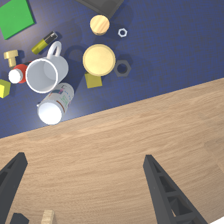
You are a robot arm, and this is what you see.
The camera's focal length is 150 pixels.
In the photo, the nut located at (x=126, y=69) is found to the right of the gripper.
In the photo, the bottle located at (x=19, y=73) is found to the left of the gripper.
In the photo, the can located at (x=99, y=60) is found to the right of the gripper.
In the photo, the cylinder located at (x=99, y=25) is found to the right of the gripper.
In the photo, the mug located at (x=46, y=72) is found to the left of the gripper.
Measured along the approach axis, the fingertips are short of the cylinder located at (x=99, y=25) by 23 centimeters.
